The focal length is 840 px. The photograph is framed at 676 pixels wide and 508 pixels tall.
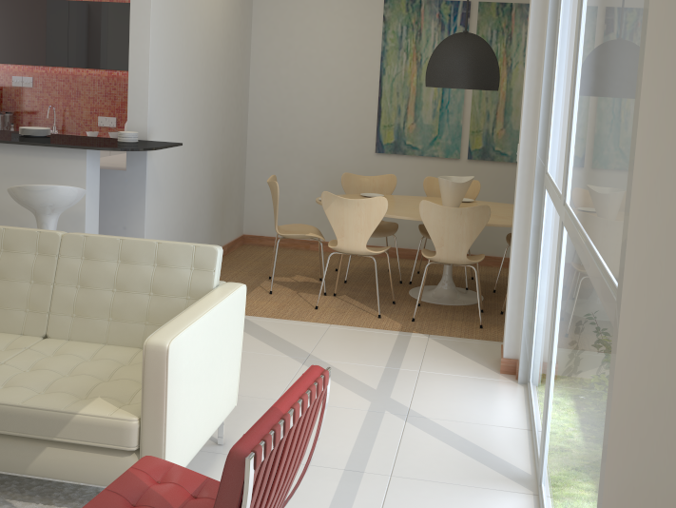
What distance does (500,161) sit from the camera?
8012 millimetres

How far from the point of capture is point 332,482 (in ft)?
12.3

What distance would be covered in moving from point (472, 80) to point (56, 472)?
430 centimetres

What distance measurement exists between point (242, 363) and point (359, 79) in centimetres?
388

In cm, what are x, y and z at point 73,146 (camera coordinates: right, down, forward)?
(-168, -69, 536)

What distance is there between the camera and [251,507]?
2.26m

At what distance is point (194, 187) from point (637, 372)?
6.04m

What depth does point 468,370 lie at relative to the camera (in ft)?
17.2

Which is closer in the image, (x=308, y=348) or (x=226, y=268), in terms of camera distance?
(x=308, y=348)

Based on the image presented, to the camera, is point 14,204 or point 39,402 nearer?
point 39,402

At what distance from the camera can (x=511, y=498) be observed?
12.1ft

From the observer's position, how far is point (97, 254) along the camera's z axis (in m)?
4.01

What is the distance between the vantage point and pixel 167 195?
21.4 feet

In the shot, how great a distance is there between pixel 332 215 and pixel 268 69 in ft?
8.63

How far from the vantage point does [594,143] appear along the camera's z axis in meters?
2.63

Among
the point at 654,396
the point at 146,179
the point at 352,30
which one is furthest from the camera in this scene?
the point at 352,30

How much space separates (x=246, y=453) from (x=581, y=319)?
1173 millimetres

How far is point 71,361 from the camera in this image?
12.3 feet

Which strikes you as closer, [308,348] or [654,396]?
[654,396]

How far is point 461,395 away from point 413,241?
11.9ft

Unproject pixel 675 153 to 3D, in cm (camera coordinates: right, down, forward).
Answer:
(47, -14, 115)

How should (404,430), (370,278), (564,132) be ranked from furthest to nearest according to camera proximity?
(370,278), (404,430), (564,132)

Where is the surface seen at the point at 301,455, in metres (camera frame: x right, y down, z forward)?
(-0.11, 0.64, 2.76)
